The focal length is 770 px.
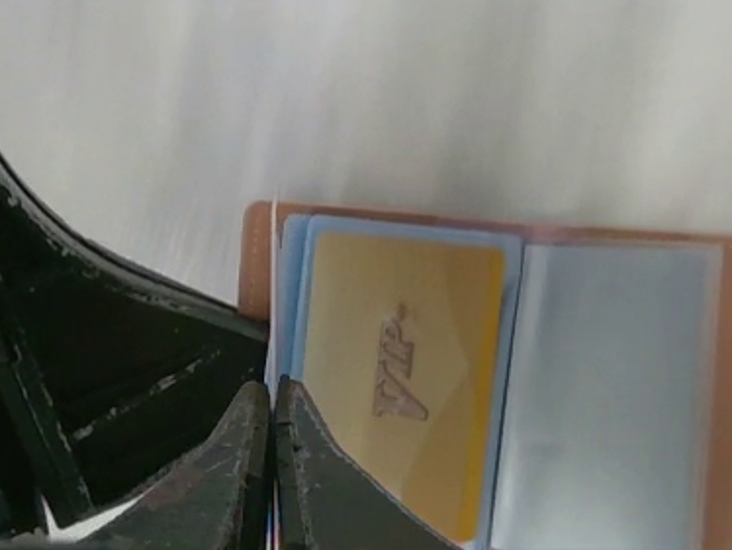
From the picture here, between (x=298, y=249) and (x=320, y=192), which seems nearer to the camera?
(x=298, y=249)

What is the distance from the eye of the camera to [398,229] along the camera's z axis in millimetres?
227

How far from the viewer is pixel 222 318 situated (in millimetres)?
209

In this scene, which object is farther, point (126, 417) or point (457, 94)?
point (457, 94)

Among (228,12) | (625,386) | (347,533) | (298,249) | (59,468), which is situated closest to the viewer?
(347,533)

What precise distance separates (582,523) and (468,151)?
113 millimetres

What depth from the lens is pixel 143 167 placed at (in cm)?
30.4

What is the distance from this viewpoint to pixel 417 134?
0.821 ft

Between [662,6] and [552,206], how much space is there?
61 mm

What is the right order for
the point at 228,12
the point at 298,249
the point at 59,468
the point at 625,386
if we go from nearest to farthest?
the point at 59,468 → the point at 625,386 → the point at 298,249 → the point at 228,12

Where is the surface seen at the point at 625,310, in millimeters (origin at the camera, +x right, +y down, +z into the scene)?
(68, 9, 210)

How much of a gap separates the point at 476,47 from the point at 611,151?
5.4cm

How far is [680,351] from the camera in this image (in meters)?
0.202

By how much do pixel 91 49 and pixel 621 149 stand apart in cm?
22.4

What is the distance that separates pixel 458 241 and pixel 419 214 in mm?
28

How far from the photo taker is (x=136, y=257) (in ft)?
0.995

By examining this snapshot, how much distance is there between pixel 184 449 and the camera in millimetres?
205

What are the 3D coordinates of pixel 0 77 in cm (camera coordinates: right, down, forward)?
(-17.3, -9.4, 35.1)

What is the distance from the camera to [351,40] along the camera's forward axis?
0.264m

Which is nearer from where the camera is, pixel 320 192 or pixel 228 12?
pixel 320 192

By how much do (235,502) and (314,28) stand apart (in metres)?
0.217

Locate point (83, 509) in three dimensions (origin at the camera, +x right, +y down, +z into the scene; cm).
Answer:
(-7.0, 5.9, 18.4)

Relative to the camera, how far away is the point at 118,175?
0.311 meters
